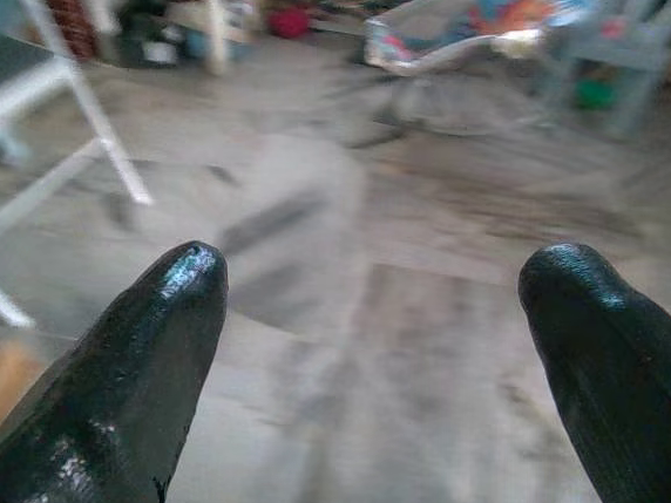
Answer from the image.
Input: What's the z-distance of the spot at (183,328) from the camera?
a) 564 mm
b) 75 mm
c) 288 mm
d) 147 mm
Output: b
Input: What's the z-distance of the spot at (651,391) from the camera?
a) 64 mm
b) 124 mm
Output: a
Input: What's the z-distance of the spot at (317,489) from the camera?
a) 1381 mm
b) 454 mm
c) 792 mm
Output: c
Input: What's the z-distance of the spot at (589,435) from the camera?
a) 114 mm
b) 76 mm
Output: b
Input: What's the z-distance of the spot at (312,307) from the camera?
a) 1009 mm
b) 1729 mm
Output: a
